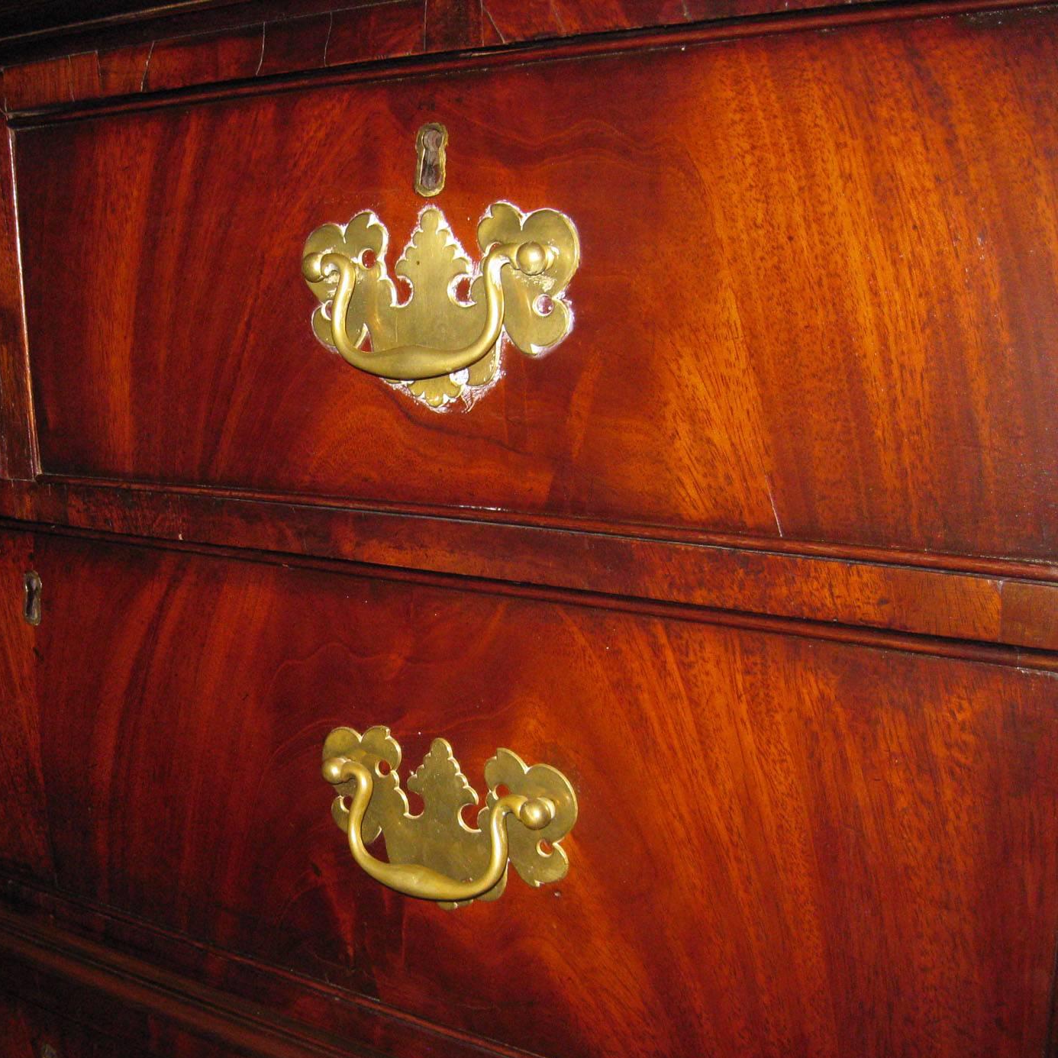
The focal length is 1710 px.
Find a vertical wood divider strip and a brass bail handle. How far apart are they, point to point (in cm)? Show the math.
Vertical wood divider strip: pixel (4, 299), depth ≈ 75.4 cm
Brass bail handle: pixel (440, 820), depth ≈ 67.4 cm
Offset in the image plane ≈ 28.5 cm
Depth offset = 75.4 - 67.4 = 8.0 cm
Straight-line distance = √(offset in the image plane² + depth offset²) = √(28.5² + 8.0²) = 29.6 cm
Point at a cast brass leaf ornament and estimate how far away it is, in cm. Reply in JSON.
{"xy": [441, 296], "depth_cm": 63.5}
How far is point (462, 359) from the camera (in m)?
0.624
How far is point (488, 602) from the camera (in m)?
0.652
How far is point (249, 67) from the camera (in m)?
0.660
